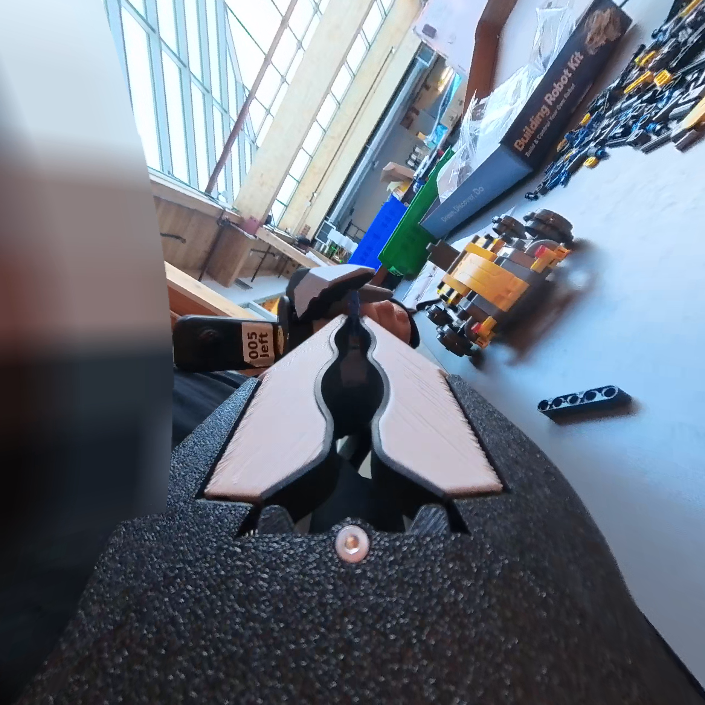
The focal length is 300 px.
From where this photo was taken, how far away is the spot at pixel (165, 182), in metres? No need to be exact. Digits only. 3.74
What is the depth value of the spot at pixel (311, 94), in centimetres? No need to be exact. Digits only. 474
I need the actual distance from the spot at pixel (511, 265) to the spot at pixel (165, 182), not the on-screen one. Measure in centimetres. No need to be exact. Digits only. 473
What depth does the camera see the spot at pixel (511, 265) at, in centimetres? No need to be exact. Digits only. 22
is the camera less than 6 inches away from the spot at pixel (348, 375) no
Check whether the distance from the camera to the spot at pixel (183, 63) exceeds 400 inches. no
